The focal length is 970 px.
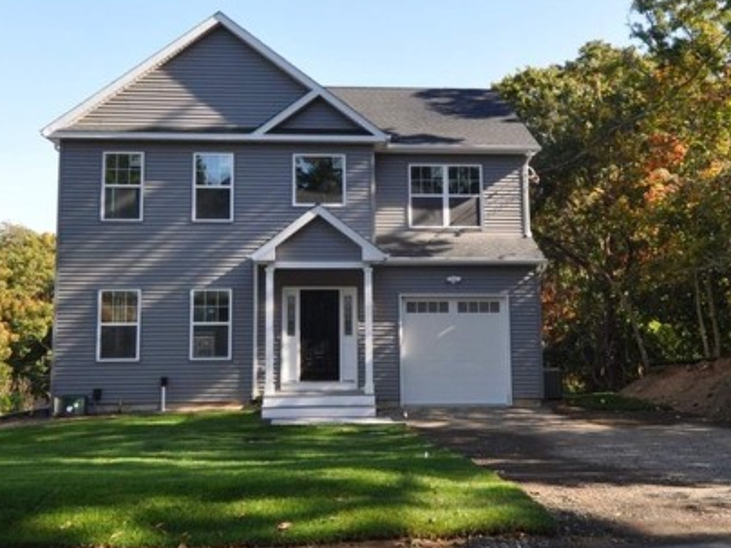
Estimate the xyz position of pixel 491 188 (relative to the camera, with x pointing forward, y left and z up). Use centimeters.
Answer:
(2168, -284, 193)

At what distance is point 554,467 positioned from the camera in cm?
1118

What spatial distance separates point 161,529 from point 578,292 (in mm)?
22211

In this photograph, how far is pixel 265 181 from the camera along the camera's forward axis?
68.0ft

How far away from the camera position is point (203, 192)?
20.6m

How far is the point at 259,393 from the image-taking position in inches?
804

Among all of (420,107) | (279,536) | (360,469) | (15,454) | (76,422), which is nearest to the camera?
(279,536)

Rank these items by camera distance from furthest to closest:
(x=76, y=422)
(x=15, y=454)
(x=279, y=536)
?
(x=76, y=422), (x=15, y=454), (x=279, y=536)

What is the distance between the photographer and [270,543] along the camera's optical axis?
748 cm

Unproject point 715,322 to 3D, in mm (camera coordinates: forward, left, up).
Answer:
(23168, -8416, -1159)

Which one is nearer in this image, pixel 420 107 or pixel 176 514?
pixel 176 514

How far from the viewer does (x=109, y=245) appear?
20418 millimetres

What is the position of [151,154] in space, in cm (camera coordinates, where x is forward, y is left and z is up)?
(2056, 456, 256)

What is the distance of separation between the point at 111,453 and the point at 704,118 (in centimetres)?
1240

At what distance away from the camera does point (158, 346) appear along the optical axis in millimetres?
20331

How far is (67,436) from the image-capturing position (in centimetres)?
1599

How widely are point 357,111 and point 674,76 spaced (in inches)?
280

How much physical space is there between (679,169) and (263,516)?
649 inches

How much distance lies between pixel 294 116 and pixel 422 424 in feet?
24.5

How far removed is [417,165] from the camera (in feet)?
71.1

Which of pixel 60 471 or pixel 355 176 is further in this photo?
pixel 355 176

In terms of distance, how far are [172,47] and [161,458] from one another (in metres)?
11.7
